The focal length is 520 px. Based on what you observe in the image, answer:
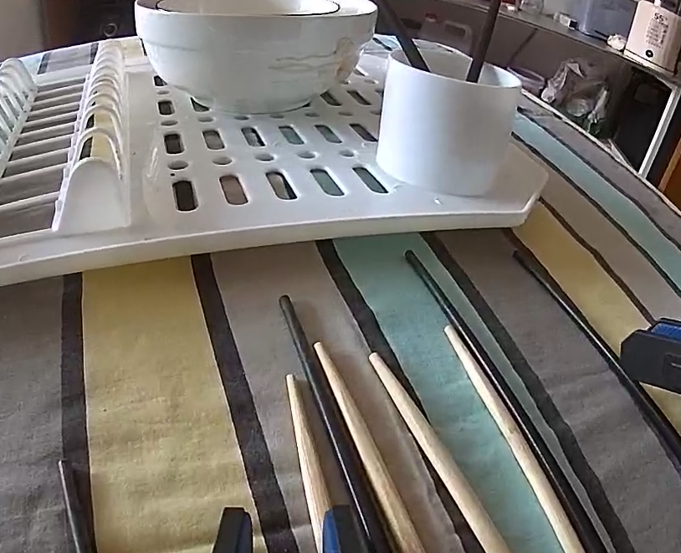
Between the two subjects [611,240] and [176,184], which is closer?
[176,184]

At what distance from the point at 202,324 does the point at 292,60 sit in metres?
0.173

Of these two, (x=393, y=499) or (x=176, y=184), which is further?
(x=176, y=184)

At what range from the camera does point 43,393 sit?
0.141 metres

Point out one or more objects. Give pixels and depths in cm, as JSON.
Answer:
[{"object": "thin black chopstick", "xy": [81, 541], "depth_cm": 10.5}, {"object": "white cup", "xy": [445, 127], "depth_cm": 23.3}, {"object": "white drying rack", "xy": [265, 198], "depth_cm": 23.0}]

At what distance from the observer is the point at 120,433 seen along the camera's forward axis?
0.135m

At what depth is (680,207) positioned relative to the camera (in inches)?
53.82

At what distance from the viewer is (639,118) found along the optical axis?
4.505 feet

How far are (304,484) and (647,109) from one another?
165.3 cm

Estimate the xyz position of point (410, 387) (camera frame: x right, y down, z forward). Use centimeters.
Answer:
(2.3, 3.6, 16.6)

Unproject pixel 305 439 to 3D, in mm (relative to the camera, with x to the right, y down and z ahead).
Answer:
(-10, 47, 143)

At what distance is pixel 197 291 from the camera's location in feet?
0.615

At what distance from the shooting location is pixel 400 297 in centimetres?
20.1

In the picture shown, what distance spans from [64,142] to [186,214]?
0.125 metres

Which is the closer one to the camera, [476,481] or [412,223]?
[476,481]

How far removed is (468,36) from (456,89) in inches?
56.33

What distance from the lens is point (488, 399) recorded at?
165 mm

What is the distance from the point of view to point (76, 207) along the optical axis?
186 millimetres
